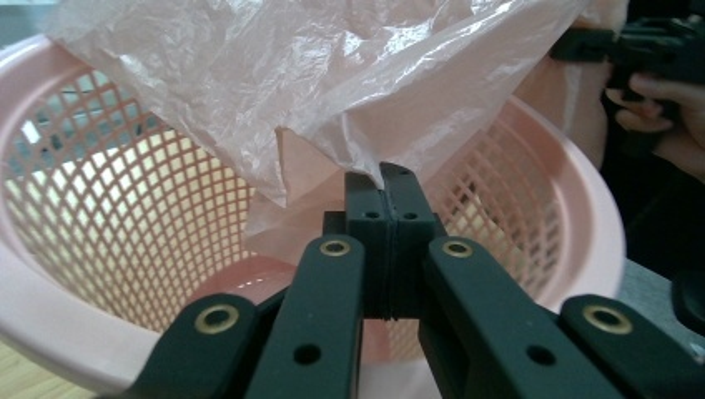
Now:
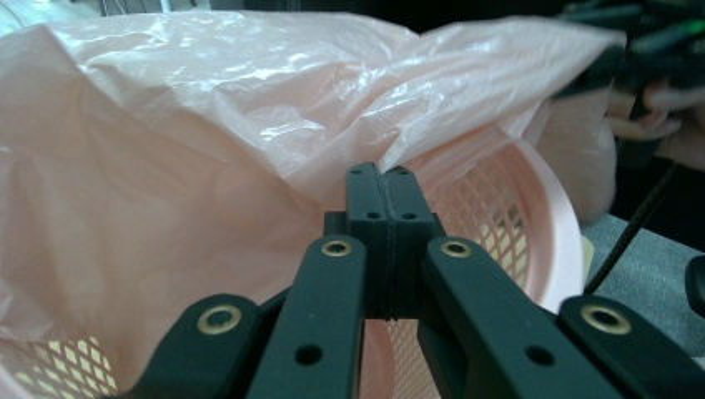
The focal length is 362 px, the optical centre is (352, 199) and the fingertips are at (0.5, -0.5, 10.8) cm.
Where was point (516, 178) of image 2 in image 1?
[532, 144]
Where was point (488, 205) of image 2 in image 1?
[502, 173]
